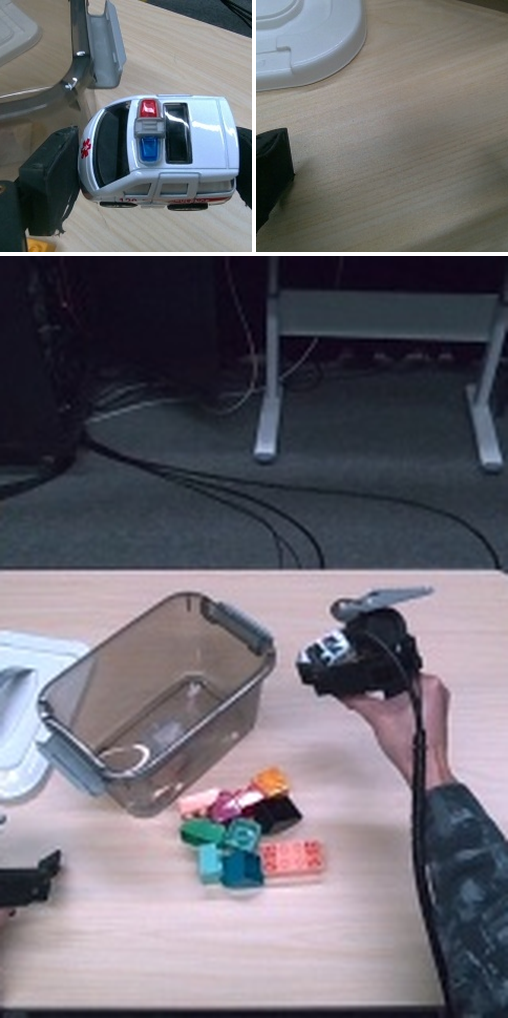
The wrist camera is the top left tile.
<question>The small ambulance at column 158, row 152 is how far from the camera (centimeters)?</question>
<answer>7.4 centimeters</answer>
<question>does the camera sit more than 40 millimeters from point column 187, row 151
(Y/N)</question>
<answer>Y</answer>
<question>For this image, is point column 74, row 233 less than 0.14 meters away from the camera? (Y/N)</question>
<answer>N</answer>
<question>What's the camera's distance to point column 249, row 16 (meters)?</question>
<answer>1.333 meters</answer>
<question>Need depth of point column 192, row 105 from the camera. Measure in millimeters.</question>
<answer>83 millimeters</answer>
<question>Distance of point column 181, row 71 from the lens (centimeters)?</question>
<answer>29.5 centimeters</answer>
